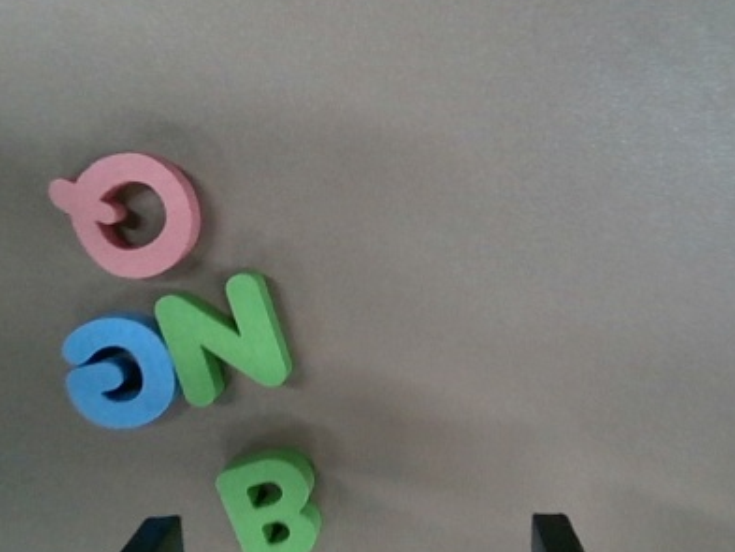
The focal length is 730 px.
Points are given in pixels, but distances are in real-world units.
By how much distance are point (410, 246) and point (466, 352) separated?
1.30 inches

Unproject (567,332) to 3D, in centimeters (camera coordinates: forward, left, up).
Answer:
(19.2, -5.4, -1.5)

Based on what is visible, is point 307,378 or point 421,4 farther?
point 307,378

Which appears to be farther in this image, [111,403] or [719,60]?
[111,403]

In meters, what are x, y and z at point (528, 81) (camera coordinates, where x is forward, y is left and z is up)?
(0.183, -0.041, 0.050)

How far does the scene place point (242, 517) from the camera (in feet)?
0.67

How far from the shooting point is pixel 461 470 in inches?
7.97

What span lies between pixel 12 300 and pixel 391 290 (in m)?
0.11

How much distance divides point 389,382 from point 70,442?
96 mm

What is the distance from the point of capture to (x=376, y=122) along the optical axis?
189mm

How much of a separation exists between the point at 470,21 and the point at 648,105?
0.05 metres

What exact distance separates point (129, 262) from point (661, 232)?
0.457ft

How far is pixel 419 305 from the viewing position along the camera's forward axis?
0.642 ft

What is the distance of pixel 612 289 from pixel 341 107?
0.09 metres

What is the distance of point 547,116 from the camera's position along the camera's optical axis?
0.602 ft

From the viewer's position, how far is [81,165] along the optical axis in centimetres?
19.9

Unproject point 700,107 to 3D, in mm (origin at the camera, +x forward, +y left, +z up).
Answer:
(179, -85, 43)

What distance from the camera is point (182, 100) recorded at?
7.60 inches

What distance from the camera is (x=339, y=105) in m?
0.19

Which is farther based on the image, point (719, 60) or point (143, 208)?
point (143, 208)

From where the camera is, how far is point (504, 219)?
0.621ft
